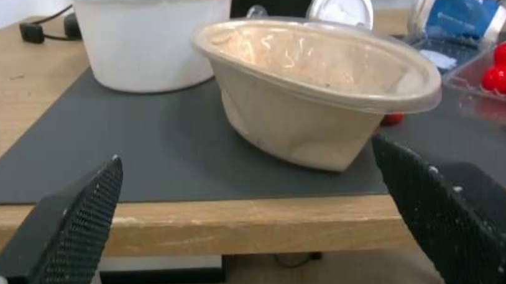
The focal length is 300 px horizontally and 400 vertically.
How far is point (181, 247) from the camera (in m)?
0.210
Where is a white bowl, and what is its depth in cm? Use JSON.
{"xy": [310, 89], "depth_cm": 18.5}
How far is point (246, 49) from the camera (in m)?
0.322
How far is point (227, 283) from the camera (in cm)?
109.7
